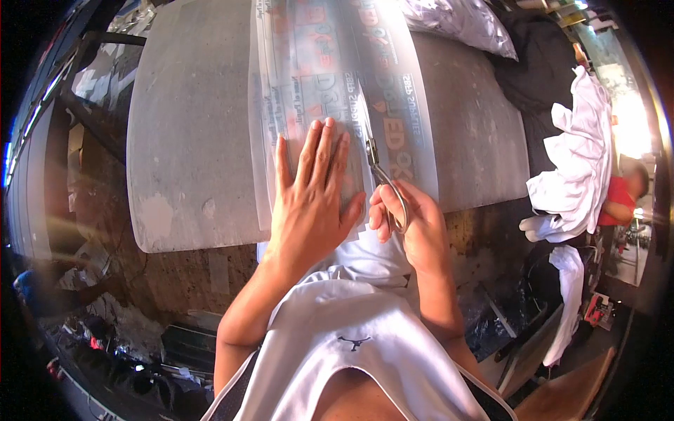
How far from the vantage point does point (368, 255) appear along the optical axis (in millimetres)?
490

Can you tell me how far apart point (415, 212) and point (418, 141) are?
5.03 inches

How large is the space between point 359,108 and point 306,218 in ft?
0.562

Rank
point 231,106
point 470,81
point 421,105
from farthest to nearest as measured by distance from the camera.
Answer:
point 470,81, point 421,105, point 231,106

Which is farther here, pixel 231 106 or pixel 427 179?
pixel 427 179

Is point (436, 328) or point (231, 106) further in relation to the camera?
point (436, 328)

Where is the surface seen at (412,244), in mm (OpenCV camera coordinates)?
(88, 46, 246)

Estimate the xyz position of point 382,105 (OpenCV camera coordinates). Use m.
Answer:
(0.067, -0.151, 0.299)

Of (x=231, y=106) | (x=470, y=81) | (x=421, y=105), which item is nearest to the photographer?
(x=231, y=106)

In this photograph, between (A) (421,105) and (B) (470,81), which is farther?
(B) (470,81)

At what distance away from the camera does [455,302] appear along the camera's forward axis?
0.948 feet

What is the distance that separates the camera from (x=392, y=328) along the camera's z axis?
1.052 ft

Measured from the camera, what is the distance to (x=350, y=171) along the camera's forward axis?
306mm

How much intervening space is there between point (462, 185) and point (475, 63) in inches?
11.65

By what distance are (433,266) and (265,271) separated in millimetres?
212

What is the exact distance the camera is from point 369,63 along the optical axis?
11.43 inches

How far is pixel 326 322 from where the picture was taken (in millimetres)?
352

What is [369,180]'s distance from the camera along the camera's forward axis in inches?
11.98

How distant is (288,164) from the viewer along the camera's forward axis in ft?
0.924

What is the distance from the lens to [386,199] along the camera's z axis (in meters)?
0.251

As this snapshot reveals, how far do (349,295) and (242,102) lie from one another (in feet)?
1.334

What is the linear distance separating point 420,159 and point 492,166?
18.1 centimetres

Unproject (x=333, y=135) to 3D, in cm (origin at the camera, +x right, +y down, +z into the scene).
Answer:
(-0.6, -9.8, 29.2)
